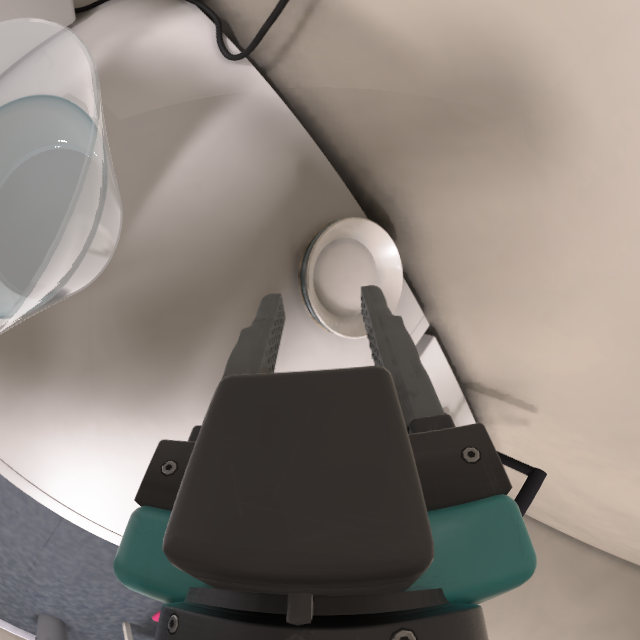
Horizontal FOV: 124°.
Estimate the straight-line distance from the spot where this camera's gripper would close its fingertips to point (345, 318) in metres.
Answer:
0.09

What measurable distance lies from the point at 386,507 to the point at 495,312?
301 millimetres

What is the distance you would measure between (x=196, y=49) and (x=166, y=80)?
0.142 ft

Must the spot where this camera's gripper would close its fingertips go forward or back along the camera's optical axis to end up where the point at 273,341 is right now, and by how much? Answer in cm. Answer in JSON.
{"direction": "back", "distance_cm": 3.7}

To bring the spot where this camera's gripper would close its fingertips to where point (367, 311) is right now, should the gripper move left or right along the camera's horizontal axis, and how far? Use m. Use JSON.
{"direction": "right", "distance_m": 0.021}

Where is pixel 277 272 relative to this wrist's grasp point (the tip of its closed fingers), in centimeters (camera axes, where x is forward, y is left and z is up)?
(7.0, 3.6, 2.9)

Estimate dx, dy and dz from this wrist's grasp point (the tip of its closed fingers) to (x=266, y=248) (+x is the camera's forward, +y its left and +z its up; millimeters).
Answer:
(61, 44, 47)

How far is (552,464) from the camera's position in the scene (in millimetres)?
406

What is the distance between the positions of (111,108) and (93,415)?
0.23 m

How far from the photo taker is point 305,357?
0.867 feet

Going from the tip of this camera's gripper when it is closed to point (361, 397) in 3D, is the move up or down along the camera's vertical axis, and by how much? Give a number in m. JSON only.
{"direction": "down", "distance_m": 0.022}

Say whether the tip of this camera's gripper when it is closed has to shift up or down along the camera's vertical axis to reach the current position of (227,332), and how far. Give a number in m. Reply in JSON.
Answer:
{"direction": "down", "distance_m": 0.020}

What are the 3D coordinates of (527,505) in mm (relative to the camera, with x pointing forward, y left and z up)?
(253, -258, -230)

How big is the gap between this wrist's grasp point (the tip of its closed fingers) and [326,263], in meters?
0.08

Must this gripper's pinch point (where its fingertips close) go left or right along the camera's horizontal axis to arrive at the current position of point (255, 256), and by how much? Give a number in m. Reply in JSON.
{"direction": "left", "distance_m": 0.052}

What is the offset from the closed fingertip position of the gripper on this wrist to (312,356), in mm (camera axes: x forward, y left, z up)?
(100, 8, -43)

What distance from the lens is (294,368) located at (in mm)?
260

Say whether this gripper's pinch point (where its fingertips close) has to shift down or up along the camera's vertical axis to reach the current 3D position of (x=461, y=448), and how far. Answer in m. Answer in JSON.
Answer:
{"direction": "down", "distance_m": 0.038}

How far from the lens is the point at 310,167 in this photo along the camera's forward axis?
23.7cm

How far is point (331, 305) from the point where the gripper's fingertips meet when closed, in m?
0.08
